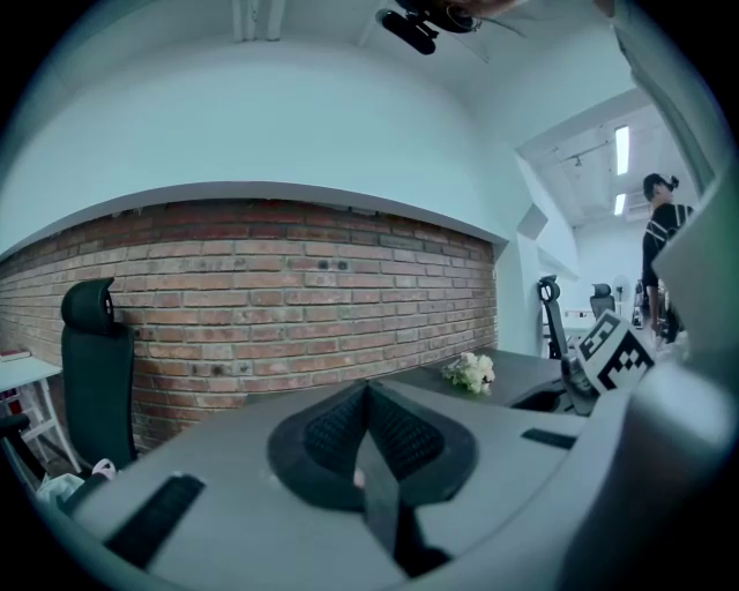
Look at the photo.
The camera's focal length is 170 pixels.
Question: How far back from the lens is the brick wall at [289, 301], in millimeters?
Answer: 556 millimeters

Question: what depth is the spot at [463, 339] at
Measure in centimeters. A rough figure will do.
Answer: 87 centimeters

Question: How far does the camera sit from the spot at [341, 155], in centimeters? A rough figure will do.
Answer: 51 centimeters

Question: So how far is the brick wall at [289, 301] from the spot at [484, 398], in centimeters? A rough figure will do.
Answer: 68 centimeters

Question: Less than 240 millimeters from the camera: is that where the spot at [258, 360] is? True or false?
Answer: False

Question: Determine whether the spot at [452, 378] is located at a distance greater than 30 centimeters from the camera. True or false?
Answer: True

